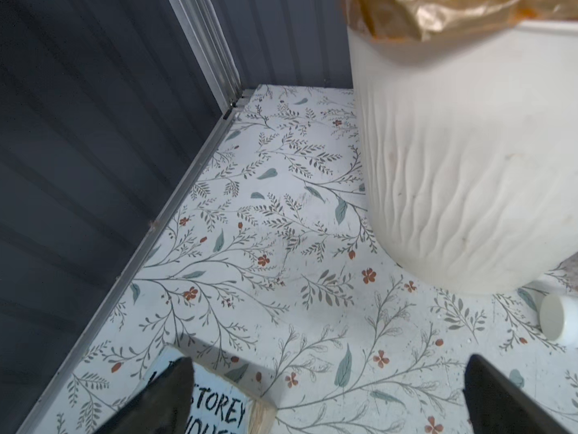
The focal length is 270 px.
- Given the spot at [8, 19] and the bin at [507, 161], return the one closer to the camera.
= bin at [507, 161]
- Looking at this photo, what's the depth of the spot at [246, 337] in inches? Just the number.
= 11.7
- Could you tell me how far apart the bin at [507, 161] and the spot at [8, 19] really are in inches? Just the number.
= 17.5
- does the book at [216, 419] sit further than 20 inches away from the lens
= no
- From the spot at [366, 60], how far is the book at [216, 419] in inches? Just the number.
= 10.8
